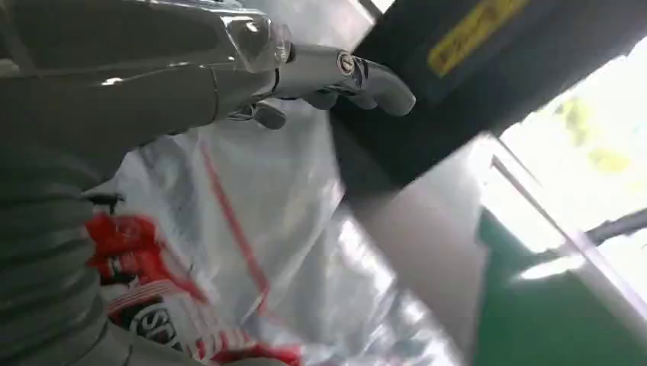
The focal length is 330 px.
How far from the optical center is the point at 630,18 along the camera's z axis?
0.678 ft

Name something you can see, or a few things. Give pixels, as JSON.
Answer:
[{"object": "parcel", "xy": [252, 252]}]
